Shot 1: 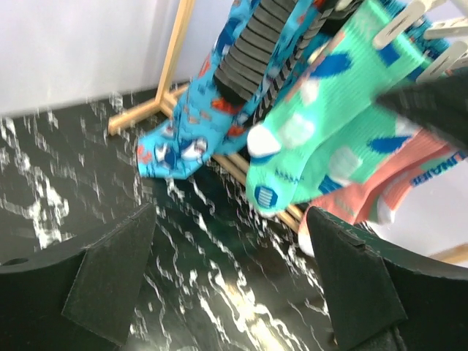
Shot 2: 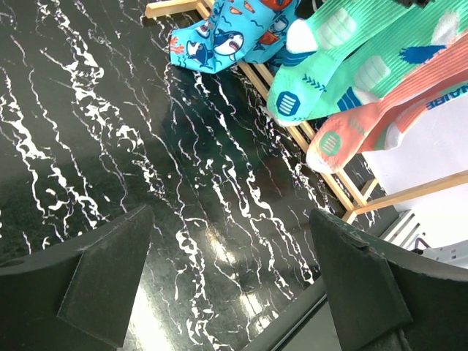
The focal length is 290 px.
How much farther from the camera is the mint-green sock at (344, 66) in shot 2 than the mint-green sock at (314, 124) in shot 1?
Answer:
10.1 cm.
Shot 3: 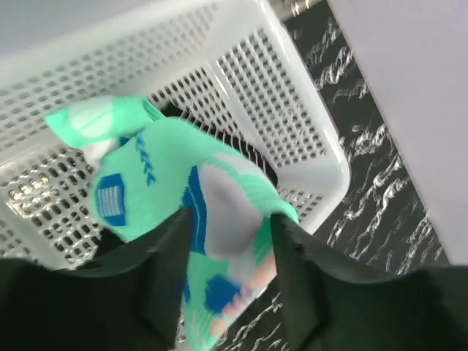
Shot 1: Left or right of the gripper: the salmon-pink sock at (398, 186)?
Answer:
Right.
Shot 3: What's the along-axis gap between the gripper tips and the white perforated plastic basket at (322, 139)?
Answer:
About 17.6 cm.
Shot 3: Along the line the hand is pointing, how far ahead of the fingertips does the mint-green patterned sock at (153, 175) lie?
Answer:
About 4.7 cm.
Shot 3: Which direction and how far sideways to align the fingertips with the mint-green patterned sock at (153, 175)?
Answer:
Left 5.5 cm.
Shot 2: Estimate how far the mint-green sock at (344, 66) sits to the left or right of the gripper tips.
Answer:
Right 18.2 cm.
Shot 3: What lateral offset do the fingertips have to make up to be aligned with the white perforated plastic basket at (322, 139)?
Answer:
Right 10.5 cm.
